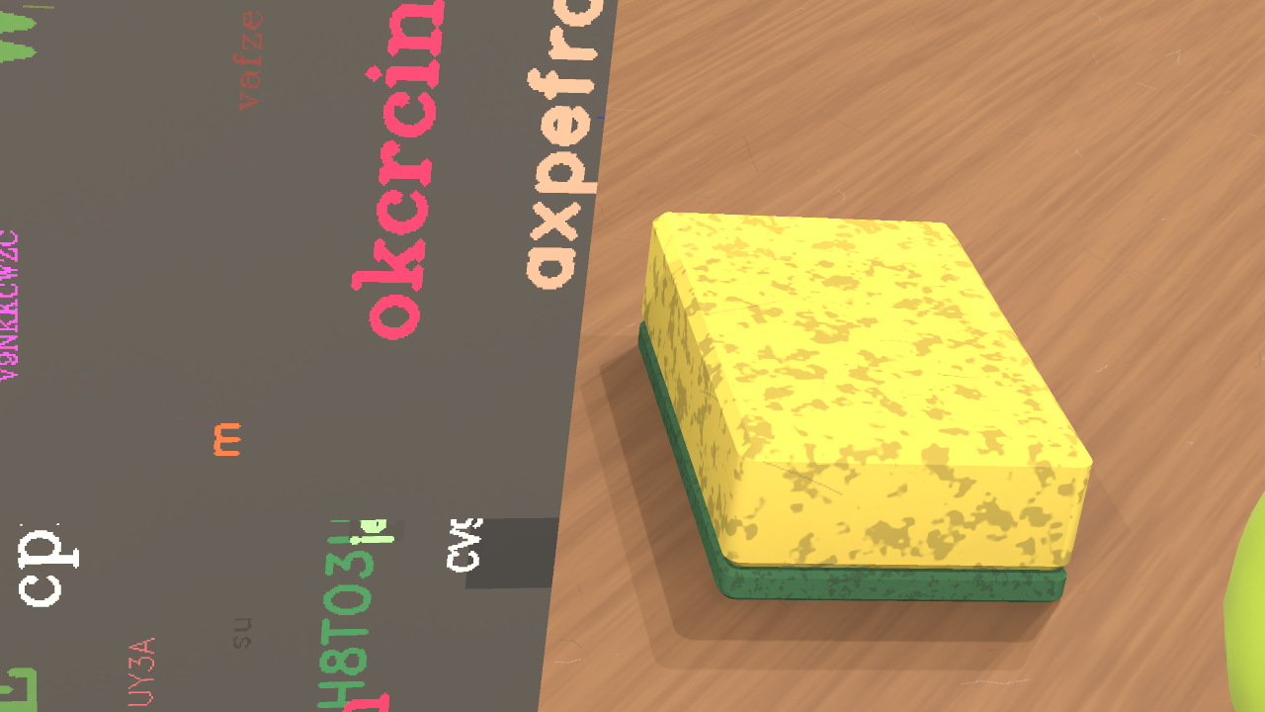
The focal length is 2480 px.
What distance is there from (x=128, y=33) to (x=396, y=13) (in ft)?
0.080

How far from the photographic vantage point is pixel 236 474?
25.1cm

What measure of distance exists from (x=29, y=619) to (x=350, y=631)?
1.30 inches

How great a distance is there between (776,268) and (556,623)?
9.4 cm

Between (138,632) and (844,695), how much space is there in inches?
6.57

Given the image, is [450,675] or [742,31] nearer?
[450,675]

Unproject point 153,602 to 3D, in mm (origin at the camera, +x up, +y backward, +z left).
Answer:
(-25, -256, 49)

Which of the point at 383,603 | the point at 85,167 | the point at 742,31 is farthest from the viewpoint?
the point at 742,31

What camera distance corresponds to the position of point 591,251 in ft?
1.759

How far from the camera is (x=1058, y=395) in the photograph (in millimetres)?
500

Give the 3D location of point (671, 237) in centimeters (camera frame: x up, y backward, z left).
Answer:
(2.3, -47.6, -0.7)

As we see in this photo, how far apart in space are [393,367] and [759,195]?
331mm

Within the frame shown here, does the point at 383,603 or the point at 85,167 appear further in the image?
the point at 383,603

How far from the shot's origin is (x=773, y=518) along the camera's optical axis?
412 mm

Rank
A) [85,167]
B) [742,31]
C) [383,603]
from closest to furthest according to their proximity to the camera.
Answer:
1. [85,167]
2. [383,603]
3. [742,31]

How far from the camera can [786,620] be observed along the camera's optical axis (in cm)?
41.6

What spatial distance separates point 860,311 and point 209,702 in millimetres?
216

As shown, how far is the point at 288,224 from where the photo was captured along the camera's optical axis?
0.239 metres

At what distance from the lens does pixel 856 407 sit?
1.386ft

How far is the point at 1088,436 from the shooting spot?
1.595ft

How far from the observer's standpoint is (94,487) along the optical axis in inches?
9.77

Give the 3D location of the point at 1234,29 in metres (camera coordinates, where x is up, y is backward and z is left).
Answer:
(0.094, -0.718, -0.174)
